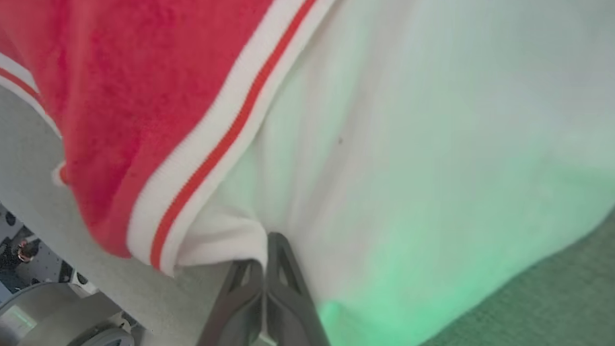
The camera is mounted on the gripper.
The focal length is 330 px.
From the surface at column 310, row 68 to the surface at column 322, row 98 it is 0.008 meters.
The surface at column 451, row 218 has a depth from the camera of 0.081 meters.
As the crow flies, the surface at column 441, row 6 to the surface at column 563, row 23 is 0.023 meters.
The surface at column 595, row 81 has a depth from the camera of 0.071 meters.
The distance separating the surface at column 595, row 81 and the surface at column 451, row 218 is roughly 0.037 meters.
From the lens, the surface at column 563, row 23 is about 0.072 meters away.
